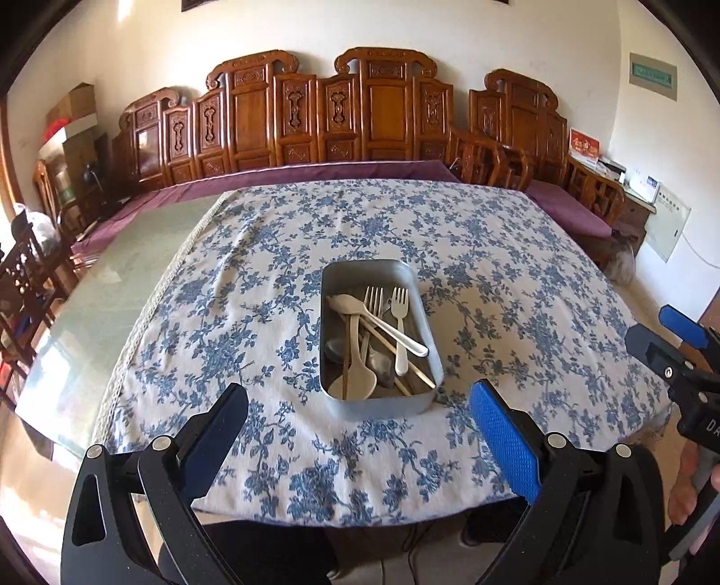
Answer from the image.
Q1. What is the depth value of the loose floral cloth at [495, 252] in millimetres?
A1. 509

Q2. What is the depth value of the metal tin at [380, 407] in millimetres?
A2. 255

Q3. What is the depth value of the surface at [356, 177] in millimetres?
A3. 1073

